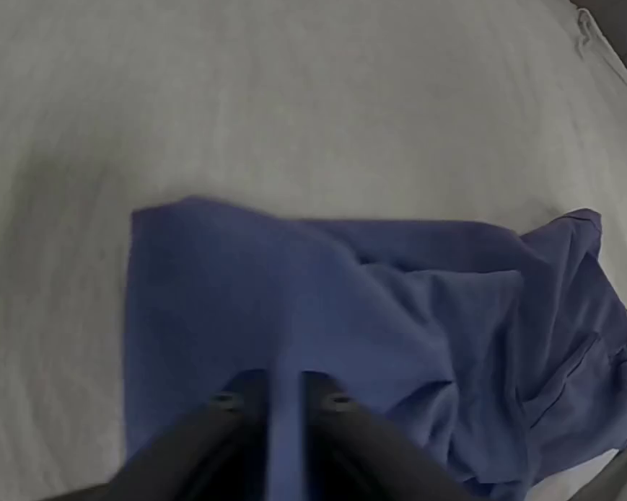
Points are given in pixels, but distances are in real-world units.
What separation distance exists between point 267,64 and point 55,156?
0.139 metres

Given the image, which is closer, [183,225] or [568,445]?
[183,225]

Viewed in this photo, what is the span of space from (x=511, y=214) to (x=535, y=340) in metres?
0.120

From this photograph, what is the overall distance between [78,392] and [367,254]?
154 mm

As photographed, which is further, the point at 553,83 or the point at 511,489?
the point at 553,83

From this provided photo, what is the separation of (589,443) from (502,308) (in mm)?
135

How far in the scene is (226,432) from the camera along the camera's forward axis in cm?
8.3

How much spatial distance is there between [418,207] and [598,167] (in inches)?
16.98

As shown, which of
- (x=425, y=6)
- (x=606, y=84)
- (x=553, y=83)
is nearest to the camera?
(x=425, y=6)

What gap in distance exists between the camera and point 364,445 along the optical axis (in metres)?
0.078

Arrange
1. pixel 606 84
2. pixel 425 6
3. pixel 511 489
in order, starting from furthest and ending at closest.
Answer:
pixel 606 84 → pixel 425 6 → pixel 511 489

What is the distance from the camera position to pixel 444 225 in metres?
0.259

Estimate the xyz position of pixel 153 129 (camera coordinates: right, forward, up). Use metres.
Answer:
(-0.078, 0.183, 0.058)

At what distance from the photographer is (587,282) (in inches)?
12.08

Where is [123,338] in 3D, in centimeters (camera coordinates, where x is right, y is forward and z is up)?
(-7.5, 15.0, -3.7)

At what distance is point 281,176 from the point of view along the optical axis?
21.3 cm

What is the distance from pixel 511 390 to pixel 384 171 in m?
0.161

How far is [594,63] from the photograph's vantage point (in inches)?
29.10

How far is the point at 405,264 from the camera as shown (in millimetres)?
230

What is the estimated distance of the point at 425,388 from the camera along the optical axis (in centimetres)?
19.8

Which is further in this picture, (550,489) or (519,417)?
(550,489)

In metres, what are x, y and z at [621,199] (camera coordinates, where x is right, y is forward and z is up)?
(0.478, 0.517, 0.062)

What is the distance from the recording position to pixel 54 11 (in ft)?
0.551
